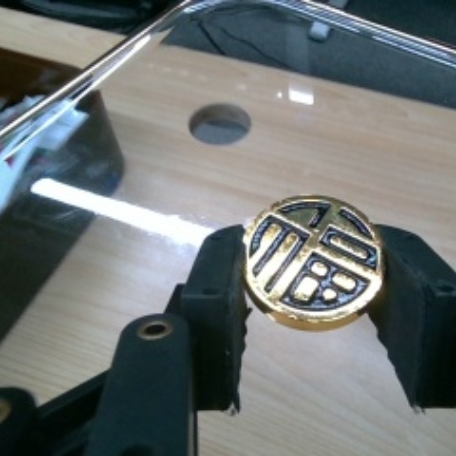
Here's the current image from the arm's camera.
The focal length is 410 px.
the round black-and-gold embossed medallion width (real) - 3.0 cm.
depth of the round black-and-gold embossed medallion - 9.0 cm.
